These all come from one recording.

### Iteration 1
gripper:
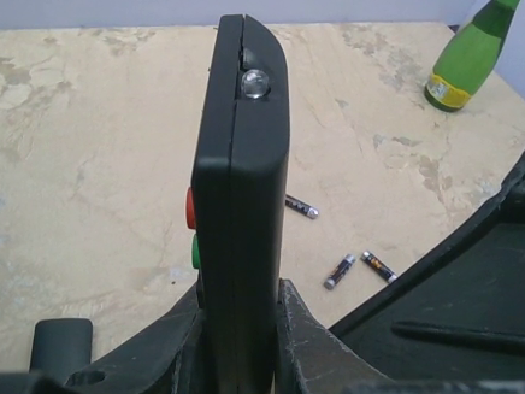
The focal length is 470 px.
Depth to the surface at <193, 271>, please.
About 15.5 inches
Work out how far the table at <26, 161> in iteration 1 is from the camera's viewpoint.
About 16.8 inches

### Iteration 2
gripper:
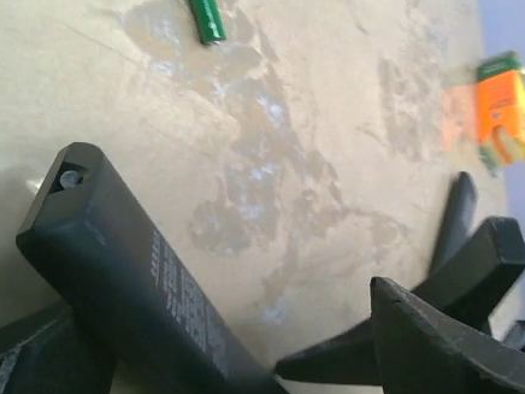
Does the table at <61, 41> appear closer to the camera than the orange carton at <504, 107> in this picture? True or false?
True
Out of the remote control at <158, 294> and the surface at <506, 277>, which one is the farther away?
The surface at <506, 277>
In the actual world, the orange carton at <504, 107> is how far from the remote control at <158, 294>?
About 22.2 inches
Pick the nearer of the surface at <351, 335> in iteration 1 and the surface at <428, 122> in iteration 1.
The surface at <351, 335> in iteration 1
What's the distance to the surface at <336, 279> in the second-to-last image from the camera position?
About 16.4 inches
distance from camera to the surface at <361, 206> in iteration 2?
About 12.1 inches
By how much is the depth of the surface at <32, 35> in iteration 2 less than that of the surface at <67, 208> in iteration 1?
10.0 inches
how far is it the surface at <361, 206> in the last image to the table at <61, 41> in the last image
About 8.2 inches
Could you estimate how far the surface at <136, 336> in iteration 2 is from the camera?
About 4.4 inches
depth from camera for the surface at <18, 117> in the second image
About 5.6 inches
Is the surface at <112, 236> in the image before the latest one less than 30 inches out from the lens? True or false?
True
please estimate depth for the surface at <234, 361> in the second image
About 5.7 inches
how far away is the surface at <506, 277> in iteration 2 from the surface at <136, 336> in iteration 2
About 4.5 inches
